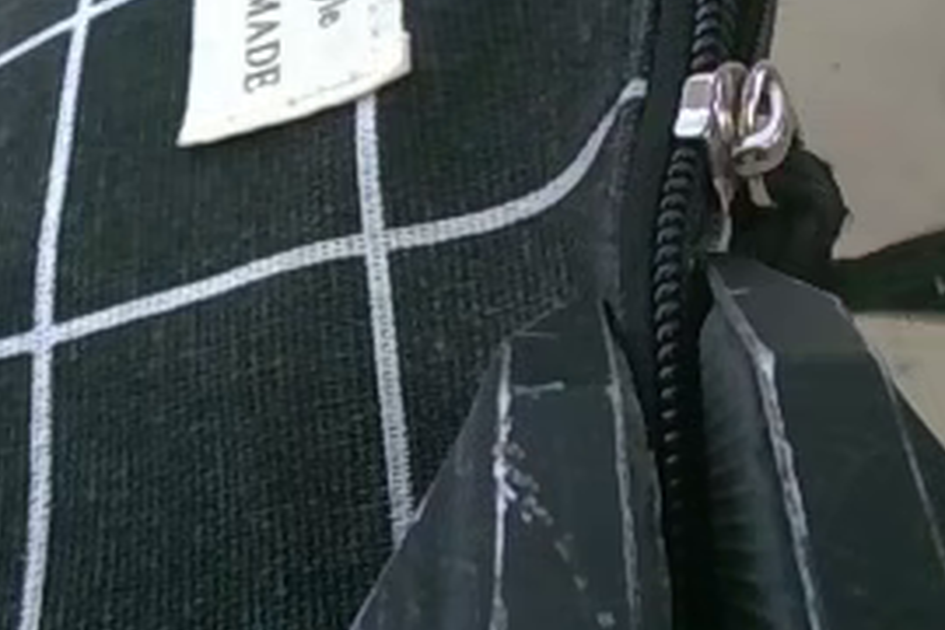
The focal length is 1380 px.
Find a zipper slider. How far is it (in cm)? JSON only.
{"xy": [736, 110], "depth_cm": 10.2}
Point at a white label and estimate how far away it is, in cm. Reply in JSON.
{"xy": [295, 33], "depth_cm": 13.3}
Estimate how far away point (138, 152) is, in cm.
13.7
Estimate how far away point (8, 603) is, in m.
0.114
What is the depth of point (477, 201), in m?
0.114
